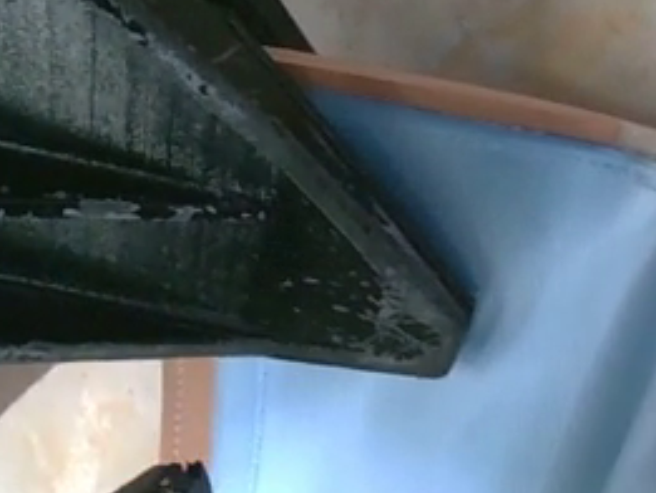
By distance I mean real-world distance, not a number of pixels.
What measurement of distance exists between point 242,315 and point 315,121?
28mm

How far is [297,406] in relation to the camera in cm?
18.0

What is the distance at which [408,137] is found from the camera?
0.15m

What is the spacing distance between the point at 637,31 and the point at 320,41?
62mm

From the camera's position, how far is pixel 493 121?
0.14 meters

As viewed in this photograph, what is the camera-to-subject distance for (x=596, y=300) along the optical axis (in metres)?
0.14

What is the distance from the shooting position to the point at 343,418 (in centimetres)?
17.5

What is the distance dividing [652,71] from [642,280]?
3.0cm

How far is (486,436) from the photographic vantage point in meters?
0.16

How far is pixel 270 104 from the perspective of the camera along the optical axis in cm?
13.1

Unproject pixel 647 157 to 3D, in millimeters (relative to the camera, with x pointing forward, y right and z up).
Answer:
(141, 42, 12)

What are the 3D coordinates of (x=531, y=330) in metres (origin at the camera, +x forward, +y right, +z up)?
(0.152, 0.029, -0.012)

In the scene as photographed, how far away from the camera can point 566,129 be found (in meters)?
0.14

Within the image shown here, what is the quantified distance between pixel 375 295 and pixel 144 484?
0.04 m

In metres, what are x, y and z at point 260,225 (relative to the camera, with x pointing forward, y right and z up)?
(0.139, -0.008, 0.002)

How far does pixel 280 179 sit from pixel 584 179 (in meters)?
0.04

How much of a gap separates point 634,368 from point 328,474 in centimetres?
5.8

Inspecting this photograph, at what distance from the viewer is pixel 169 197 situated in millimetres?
135
